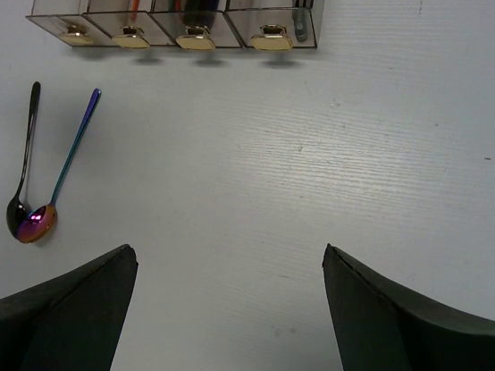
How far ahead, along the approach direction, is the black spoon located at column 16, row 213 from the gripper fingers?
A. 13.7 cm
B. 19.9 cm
B
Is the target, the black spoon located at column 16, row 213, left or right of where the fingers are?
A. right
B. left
B
